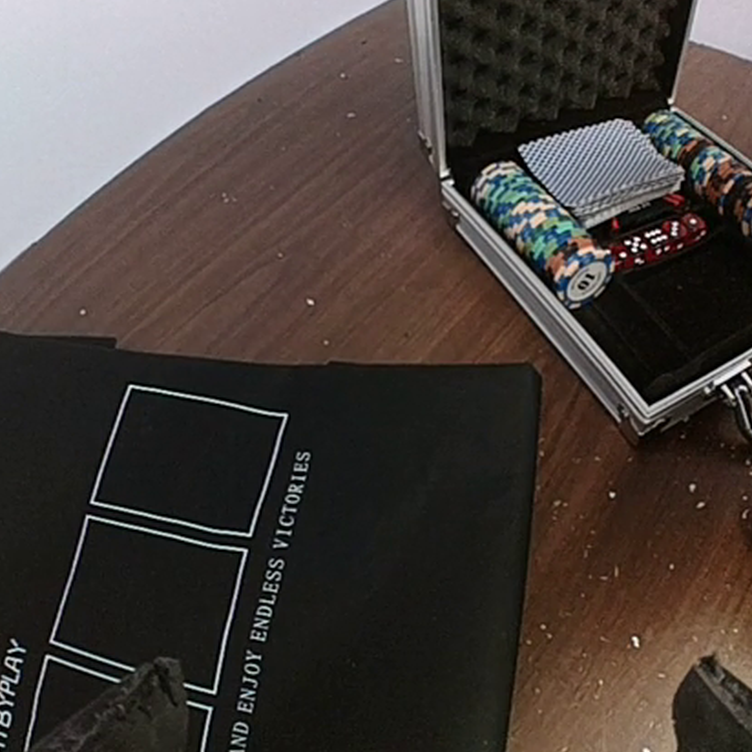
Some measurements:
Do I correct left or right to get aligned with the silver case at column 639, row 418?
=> Right.
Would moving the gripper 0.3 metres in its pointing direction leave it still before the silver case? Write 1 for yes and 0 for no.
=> 0
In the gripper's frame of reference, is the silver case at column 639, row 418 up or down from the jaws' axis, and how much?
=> Down 0.042 metres.
